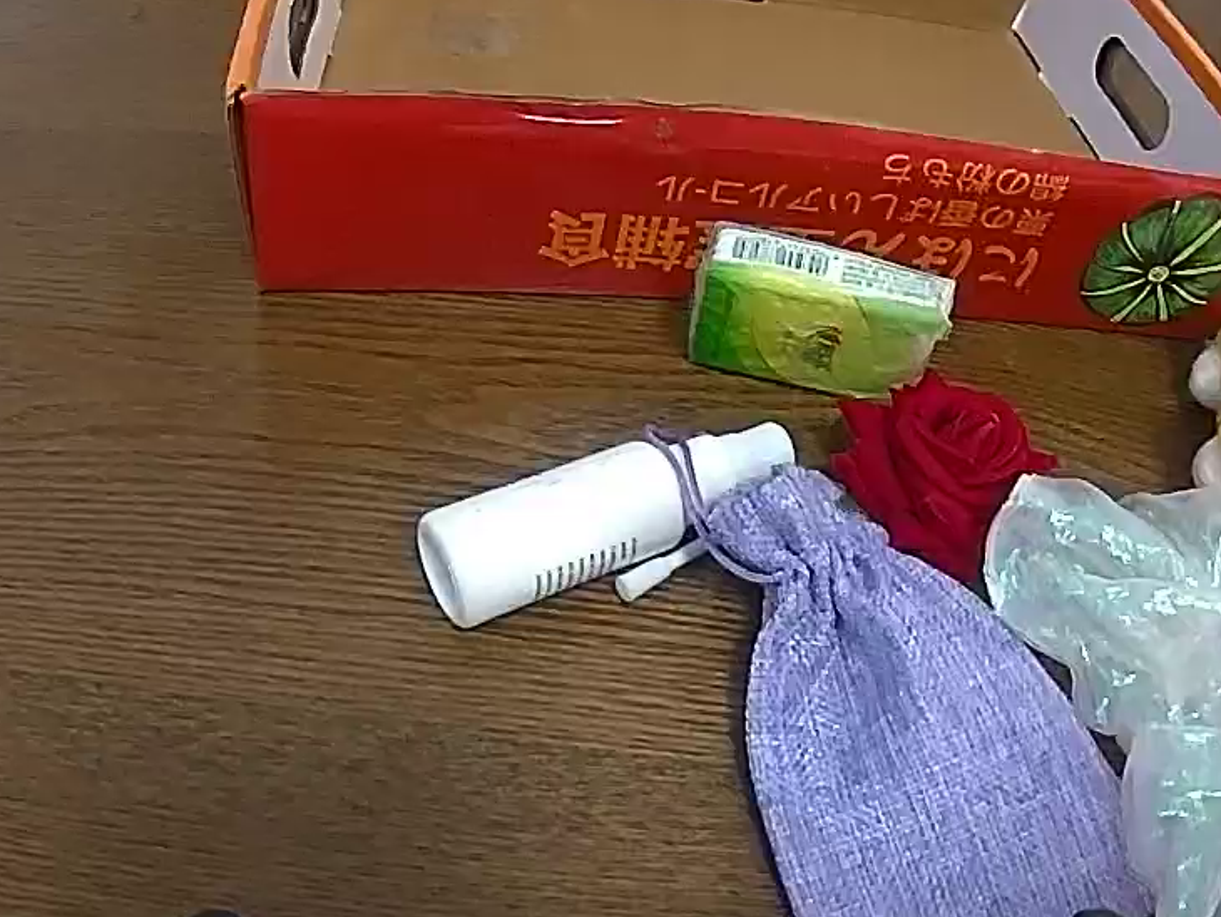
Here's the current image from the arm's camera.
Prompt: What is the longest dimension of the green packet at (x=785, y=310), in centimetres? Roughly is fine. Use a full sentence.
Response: A ruler laid along the green packet at (x=785, y=310) would read about 7cm.

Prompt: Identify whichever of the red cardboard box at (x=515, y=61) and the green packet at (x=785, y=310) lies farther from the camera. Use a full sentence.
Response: Ranking the red cardboard box at (x=515, y=61) and the green packet at (x=785, y=310) by depth, the farther comes out as the red cardboard box.

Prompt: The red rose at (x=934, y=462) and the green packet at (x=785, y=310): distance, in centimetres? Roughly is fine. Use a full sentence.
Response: The vector from the red rose at (x=934, y=462) to the green packet at (x=785, y=310) has a length of 6cm.

